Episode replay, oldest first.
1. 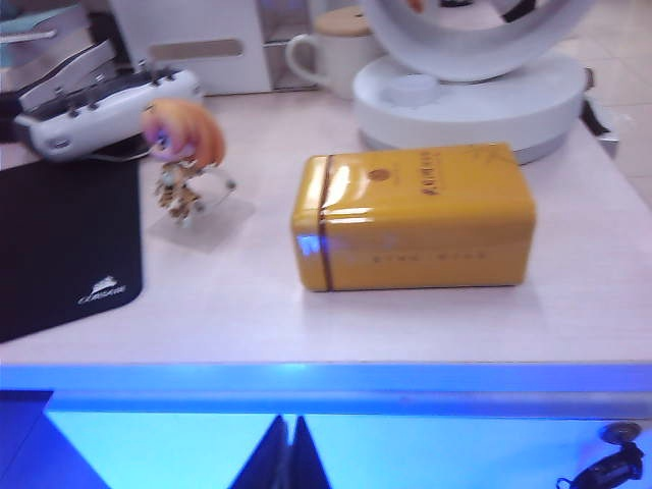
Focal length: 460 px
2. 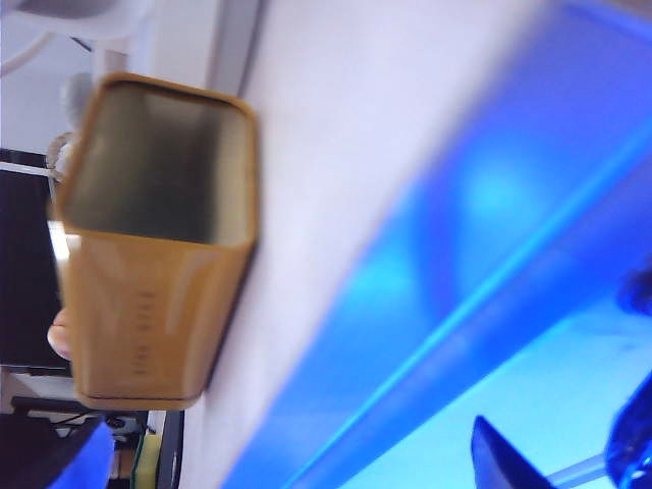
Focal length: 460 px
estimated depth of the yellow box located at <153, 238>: 140 millimetres.
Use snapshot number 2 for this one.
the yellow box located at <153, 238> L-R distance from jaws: Left 46 millimetres.
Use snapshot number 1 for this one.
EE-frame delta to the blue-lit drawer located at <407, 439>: Right 56 millimetres / down 188 millimetres / forward 132 millimetres.
